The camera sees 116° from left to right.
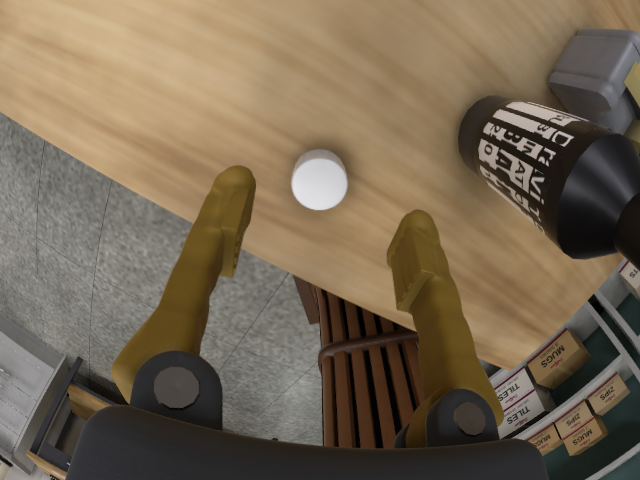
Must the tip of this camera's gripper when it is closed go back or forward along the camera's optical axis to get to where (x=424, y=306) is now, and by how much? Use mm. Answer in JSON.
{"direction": "back", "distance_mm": 33}

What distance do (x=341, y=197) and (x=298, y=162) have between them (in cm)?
3.2

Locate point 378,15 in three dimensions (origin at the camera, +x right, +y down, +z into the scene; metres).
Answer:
(0.032, -0.123, 0.140)

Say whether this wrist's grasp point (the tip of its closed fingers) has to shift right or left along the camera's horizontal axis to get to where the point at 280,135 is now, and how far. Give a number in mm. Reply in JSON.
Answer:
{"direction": "left", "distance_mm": 26}

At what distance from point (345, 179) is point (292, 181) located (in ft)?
0.095

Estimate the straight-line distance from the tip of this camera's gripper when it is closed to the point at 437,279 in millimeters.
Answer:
55

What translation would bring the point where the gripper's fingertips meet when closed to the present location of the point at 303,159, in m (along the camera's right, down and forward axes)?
(-0.012, -0.035, 0.035)

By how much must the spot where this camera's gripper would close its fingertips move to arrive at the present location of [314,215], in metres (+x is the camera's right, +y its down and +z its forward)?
(-0.006, -0.006, 0.068)

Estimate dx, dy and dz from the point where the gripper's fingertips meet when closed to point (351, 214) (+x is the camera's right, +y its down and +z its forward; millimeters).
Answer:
(18, -7, 67)

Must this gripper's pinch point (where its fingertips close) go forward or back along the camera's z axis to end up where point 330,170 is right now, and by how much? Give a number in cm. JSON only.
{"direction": "forward", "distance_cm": 3.2}

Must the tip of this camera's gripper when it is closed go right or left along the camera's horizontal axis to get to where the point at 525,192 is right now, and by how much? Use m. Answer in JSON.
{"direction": "right", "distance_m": 0.084}

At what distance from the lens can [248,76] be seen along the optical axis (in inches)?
6.20

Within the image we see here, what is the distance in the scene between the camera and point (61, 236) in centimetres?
113.9

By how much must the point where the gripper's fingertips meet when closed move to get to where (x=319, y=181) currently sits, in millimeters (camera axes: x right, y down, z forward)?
(-3, -22, 35)

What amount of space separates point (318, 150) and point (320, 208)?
3.4cm

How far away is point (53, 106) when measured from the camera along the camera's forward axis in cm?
15.3

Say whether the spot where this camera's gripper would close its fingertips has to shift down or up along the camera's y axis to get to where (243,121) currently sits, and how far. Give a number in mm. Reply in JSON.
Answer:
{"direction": "up", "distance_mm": 59}

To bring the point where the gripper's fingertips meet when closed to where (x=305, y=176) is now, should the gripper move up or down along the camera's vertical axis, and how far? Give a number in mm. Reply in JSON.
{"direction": "up", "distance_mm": 25}

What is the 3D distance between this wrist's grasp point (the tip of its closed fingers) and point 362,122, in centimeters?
7.3

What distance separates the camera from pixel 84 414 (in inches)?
66.28
